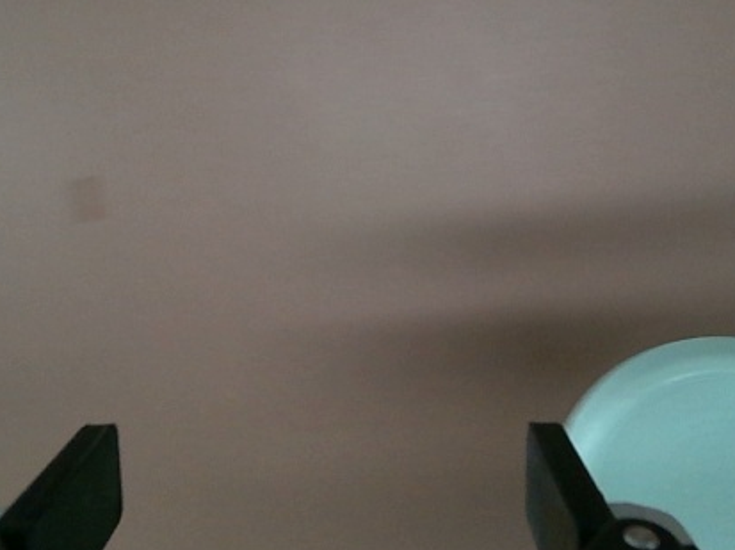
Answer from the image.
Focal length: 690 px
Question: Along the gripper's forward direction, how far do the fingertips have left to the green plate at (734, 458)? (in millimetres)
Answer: 200 mm

